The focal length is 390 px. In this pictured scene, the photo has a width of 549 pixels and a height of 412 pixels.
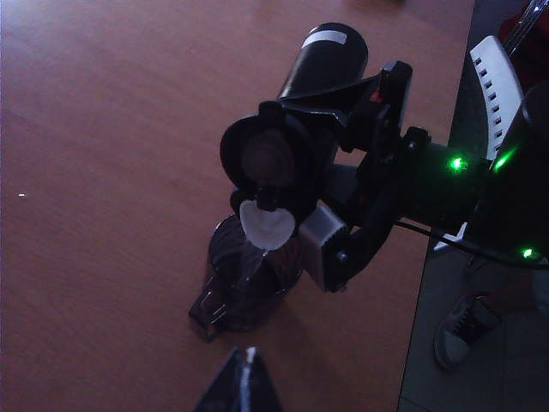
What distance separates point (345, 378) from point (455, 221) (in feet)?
0.63

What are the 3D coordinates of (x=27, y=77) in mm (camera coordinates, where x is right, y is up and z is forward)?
(-312, 159, 479)

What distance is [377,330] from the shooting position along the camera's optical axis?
40.5 cm

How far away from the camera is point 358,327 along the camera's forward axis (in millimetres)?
402

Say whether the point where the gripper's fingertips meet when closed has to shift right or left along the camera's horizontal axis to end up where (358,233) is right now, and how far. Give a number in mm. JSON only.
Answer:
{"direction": "right", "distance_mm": 59}

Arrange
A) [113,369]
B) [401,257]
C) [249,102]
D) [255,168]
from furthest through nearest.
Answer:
[249,102]
[401,257]
[113,369]
[255,168]

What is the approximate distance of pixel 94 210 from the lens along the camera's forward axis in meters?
0.40

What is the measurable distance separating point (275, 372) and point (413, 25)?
0.69 meters

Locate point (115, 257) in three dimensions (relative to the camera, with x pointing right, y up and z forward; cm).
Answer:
(-16.2, -5.0, 38.1)

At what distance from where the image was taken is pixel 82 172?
0.42 m

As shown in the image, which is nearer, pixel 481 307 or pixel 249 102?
pixel 249 102

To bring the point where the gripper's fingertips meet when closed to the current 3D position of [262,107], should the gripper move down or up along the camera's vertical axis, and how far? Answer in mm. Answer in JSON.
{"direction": "up", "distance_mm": 93}

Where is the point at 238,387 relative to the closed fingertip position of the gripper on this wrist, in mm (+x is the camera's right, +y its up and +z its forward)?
(-1, -3, -7)

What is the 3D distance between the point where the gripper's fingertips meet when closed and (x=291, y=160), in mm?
153

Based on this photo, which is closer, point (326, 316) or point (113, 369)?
point (113, 369)

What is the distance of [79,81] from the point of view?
19.60 inches

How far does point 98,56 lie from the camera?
53.0cm

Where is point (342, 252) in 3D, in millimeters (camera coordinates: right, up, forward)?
(38, -29, 243)

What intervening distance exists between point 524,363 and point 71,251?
1408 millimetres

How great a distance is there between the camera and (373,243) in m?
0.26

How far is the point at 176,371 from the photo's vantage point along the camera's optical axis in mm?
339

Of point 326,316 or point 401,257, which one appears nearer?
point 326,316

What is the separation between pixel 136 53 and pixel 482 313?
3.937 ft

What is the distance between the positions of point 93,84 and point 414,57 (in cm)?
51.9

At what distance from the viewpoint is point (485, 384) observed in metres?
1.20

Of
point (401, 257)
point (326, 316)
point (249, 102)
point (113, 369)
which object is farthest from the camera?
point (249, 102)

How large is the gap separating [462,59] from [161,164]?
58.0cm
